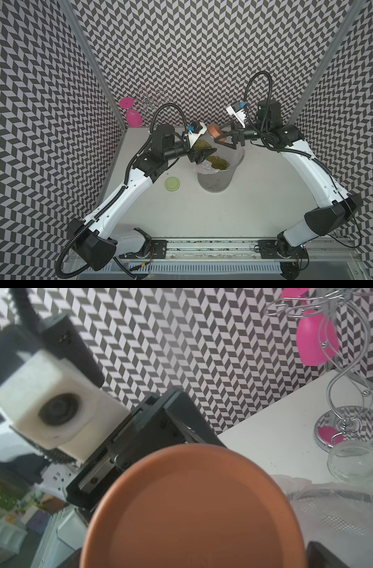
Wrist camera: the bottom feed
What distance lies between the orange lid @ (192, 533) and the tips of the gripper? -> 2.2 cm
